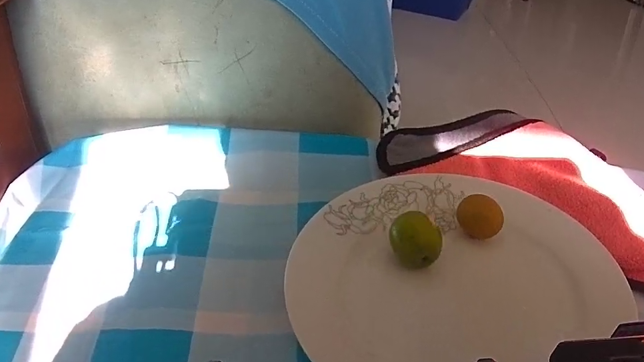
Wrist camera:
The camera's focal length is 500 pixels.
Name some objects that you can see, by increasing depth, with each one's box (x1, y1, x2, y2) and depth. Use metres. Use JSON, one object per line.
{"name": "green fruit", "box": [389, 211, 443, 269], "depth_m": 0.286}
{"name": "orange fruit", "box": [456, 194, 505, 239], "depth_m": 0.301}

